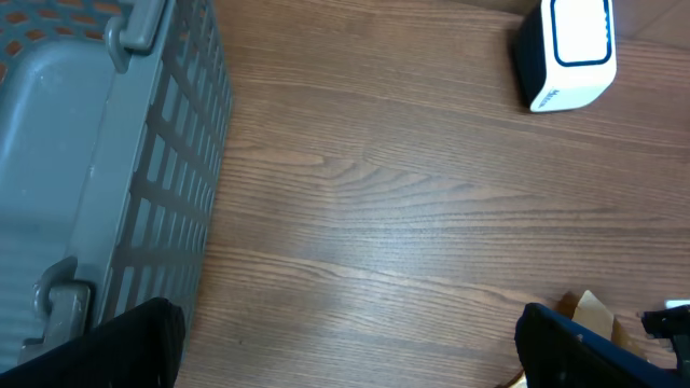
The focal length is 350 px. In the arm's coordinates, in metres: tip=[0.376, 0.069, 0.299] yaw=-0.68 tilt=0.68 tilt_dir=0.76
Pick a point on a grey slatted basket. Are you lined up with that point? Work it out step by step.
Grey slatted basket: pixel (113, 134)
Spot straight below the gripper: (317, 282)
Offset right in the picture ≈ -0.098 m
Offset up in the picture ≈ 0.071 m
Picture right, in the arm's axes = (cos(yaw), sin(yaw)) = (cos(-0.68), sin(-0.68)) = (0.778, -0.629)
Picture up, in the arm's axes = (-sin(yaw), cos(yaw)) = (0.629, 0.778)
Move = offset right * picture right + offset up * picture up = -0.098 * (0.778, -0.629) + 0.071 * (0.629, 0.778) = (-0.032, 0.117) m
Goal = tip + move = (0.376, 0.069) + (-0.032, 0.117) = (0.344, 0.186) m
Distance to move = sqrt((-0.032)^2 + 0.117^2) = 0.121 m
Lined up (within 0.02 m)? 0.121 >= 0.02, so no
